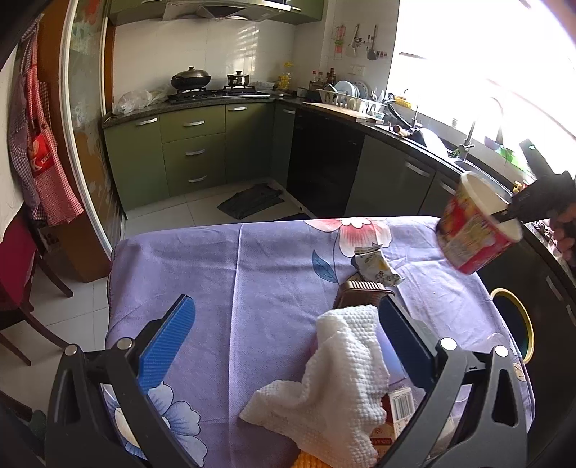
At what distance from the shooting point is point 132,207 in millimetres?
1364

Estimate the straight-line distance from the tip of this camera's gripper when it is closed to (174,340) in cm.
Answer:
7.0

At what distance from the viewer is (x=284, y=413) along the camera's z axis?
0.15 m

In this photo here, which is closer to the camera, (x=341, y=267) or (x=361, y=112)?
(x=341, y=267)

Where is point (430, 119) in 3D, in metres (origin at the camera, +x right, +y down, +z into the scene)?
(0.917, -0.741, 1.038)

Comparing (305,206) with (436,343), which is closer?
(436,343)

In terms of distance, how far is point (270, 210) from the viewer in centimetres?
165.2

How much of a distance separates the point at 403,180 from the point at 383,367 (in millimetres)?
913

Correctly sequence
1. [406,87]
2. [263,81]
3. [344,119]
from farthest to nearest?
[263,81] > [406,87] > [344,119]

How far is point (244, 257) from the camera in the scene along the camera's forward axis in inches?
12.14

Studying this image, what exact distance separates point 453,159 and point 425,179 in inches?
10.83

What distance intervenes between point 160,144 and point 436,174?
157.8 centimetres

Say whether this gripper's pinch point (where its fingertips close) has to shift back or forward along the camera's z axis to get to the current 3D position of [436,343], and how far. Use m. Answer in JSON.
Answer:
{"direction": "back", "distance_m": 0.067}

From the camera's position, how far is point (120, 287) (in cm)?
23.8

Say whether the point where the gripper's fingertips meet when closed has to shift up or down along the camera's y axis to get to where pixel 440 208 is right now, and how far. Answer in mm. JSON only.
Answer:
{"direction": "up", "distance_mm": 148}

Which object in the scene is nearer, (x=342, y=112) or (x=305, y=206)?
(x=342, y=112)

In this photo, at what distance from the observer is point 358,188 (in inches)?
43.71

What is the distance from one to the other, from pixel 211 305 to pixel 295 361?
0.12 m

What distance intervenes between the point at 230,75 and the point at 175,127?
2.085 feet

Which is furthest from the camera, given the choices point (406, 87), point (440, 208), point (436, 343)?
point (406, 87)

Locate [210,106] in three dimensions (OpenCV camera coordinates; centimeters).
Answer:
(-51.4, -88.0, 125.9)

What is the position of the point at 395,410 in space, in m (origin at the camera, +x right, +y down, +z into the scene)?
(0.090, 0.143, 0.123)

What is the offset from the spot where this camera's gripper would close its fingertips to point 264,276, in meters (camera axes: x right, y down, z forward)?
(-0.029, 0.020, 0.168)

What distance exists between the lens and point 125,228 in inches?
52.33

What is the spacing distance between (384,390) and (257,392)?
11.5 centimetres

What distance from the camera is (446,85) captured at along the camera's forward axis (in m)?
0.89

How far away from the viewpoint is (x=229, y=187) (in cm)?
178.8
